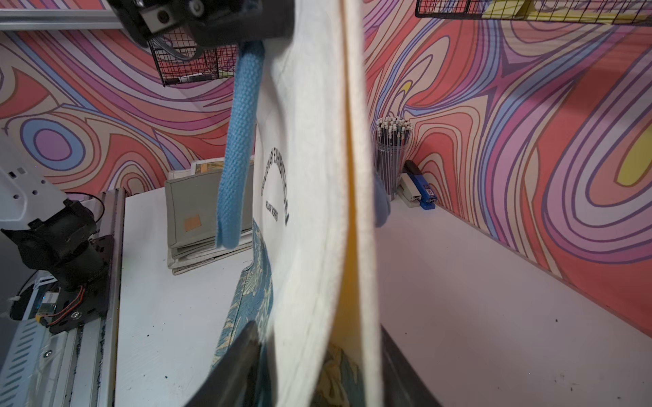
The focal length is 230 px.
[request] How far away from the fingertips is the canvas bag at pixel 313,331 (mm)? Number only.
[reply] 32
